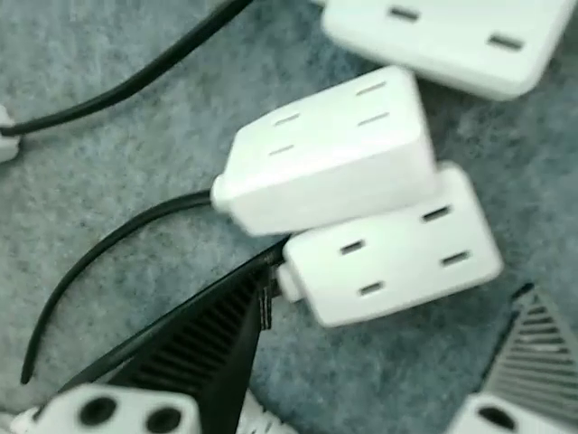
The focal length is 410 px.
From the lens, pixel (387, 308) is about 10.1 cm away.
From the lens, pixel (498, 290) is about 11.8 cm away.
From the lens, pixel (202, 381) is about 8.6 cm away.
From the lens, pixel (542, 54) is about 8.3 cm away.
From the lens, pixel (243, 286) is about 11.3 cm away.
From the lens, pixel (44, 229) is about 14.4 cm away.
